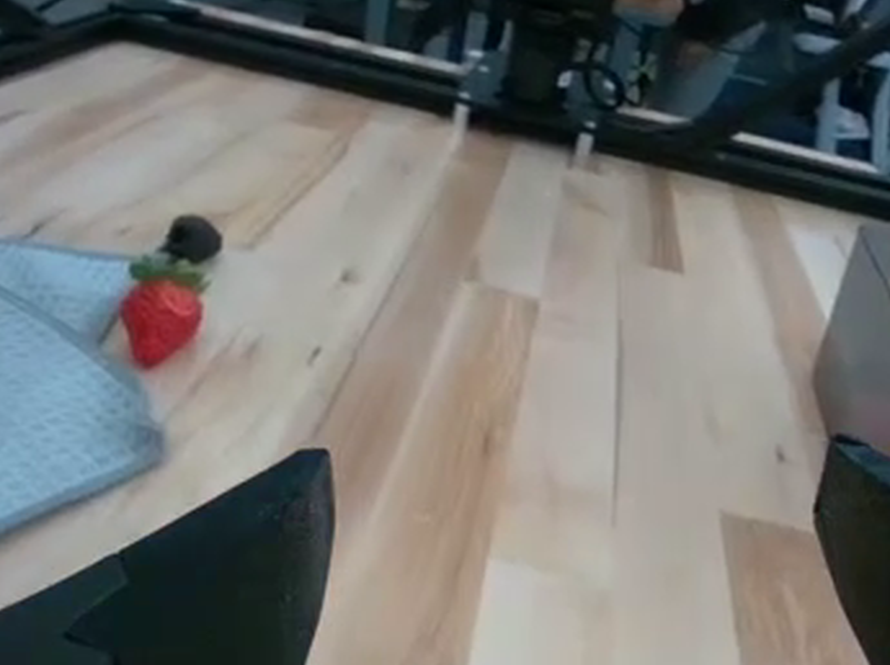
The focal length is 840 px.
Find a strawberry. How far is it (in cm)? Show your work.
Position in the image: (161, 313)
Opposite edges: (161, 256), (161, 362)
Span in the image = 362 - 256 = 106 px
Real span ≈ 4.7 cm
Distance from the camera = focal length · real span / span in the image = 840 · 4.7 / 106 = 37.2 cm
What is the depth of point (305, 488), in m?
0.093
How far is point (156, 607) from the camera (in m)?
0.064
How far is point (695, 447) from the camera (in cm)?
38.5
